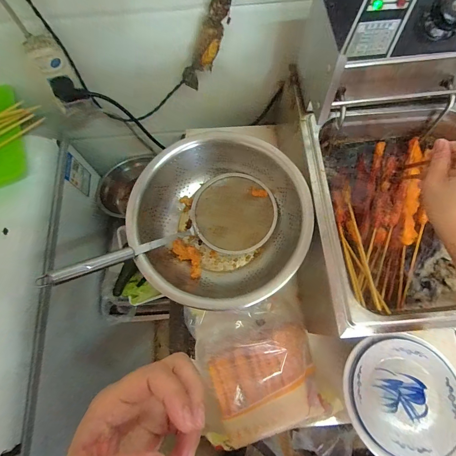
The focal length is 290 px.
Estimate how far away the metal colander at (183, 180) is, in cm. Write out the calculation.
Edges: (125, 221), (314, 221)
True size: about 30.0 cm
Apparent size = 314 - 125 = 189 px
Depth = focal length * true size / apparent size = 290 * 30.0 / 189 = 46.0 cm
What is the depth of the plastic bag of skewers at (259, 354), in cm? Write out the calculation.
Edges: (207, 404), (340, 355)
True size: about 22.6 cm
Apparent size = sqrt((340 - 207)^2 + (404 - 355)^2) = 142 px
Depth = focal length * true size / apparent size = 290 * 22.6 / 142 = 46.2 cm
